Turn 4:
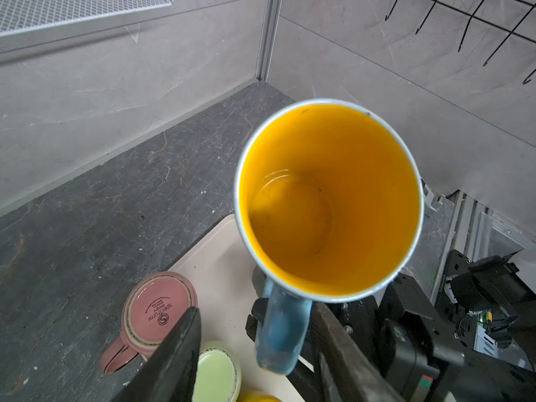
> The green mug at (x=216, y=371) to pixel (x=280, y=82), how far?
32.8 inches
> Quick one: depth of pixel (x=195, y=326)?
3.4 inches
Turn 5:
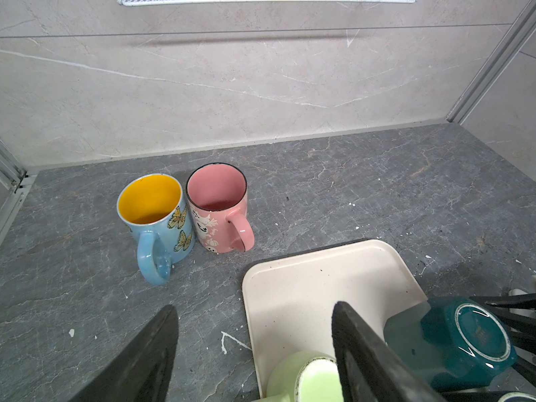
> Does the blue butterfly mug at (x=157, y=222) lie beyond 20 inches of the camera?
no
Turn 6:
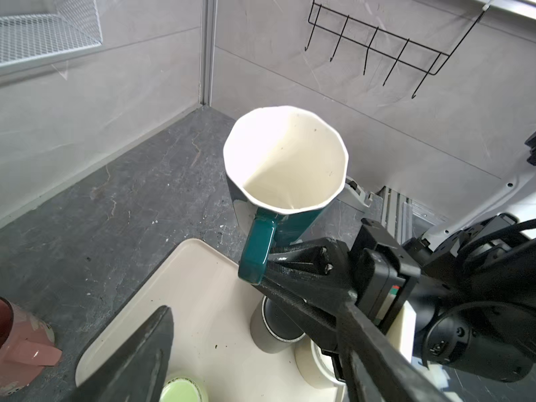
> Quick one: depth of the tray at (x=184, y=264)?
17.9 inches
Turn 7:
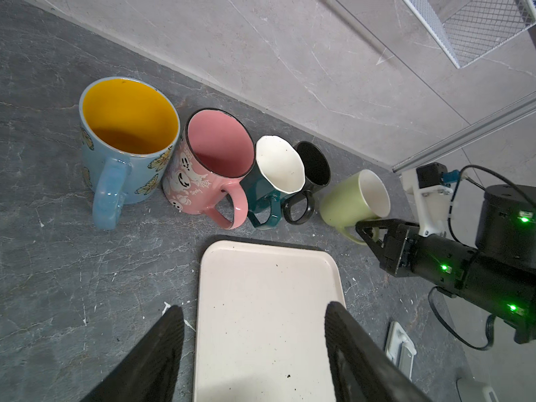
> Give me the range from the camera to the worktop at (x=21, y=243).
8.3 inches
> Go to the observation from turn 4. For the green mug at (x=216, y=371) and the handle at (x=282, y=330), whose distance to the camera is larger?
the green mug
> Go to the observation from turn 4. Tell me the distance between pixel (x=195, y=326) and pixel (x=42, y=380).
15.7 inches
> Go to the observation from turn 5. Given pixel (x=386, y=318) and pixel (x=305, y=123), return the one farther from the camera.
pixel (x=305, y=123)
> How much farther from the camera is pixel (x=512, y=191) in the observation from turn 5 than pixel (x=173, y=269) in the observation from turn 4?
5.4 inches
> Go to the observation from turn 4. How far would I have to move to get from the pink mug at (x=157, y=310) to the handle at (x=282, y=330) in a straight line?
9.0 inches
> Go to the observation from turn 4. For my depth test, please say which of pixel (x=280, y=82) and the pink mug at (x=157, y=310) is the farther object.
pixel (x=280, y=82)
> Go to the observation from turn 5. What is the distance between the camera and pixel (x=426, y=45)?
21.2 inches
